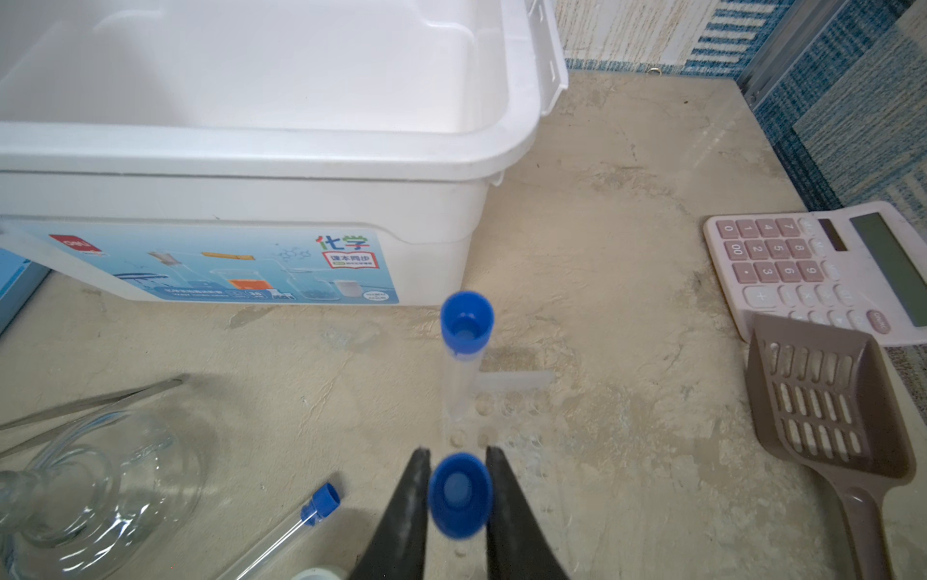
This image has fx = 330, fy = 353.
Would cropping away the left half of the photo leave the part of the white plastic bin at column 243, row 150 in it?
No.
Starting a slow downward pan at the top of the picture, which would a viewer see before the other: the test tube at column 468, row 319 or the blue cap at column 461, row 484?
The test tube.
